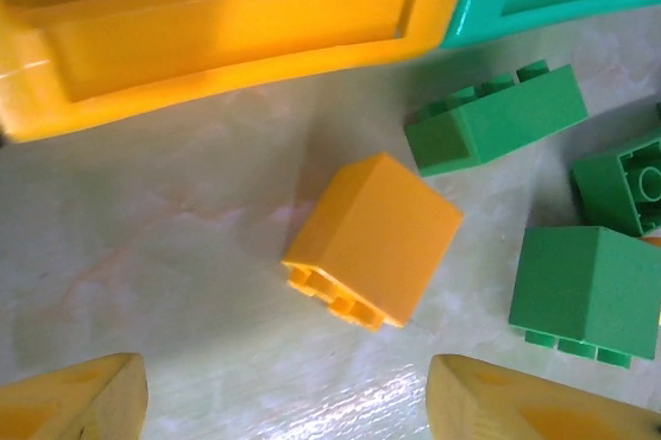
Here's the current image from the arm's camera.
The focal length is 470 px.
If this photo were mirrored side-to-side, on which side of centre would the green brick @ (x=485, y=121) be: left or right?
Left

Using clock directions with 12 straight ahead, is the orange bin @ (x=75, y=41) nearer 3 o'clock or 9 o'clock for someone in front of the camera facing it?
3 o'clock

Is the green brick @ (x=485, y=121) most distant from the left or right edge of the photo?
Left

